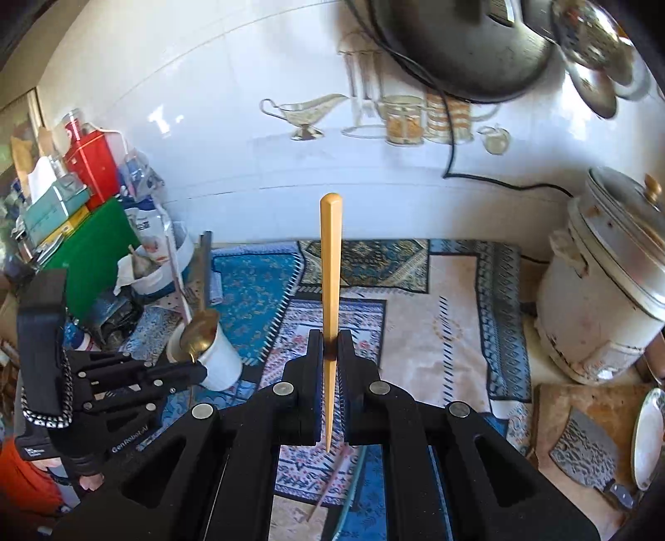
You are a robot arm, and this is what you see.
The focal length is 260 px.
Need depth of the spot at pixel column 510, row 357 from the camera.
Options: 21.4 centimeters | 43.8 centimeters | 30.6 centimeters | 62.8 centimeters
30.6 centimeters
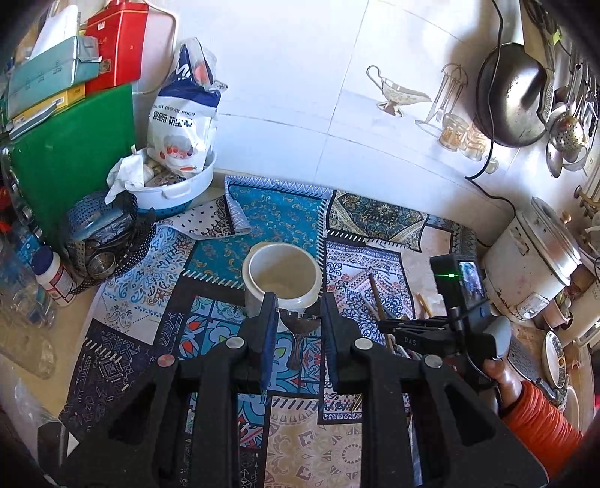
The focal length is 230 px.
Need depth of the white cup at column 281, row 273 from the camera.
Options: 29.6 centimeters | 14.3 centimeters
29.6 centimeters
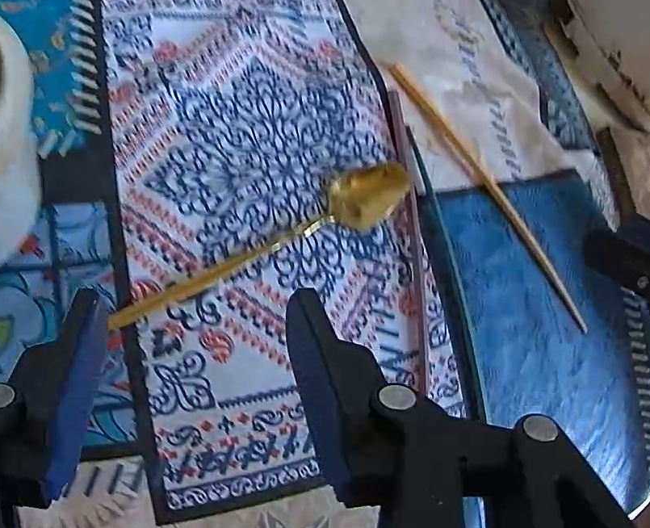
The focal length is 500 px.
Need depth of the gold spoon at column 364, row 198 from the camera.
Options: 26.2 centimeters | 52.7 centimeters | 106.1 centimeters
26.2 centimeters
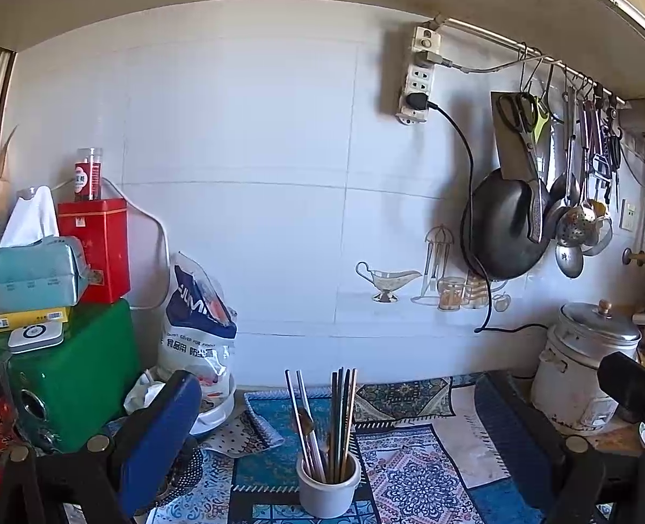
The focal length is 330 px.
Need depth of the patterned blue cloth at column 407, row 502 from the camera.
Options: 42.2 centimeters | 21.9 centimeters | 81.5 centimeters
42.2 centimeters
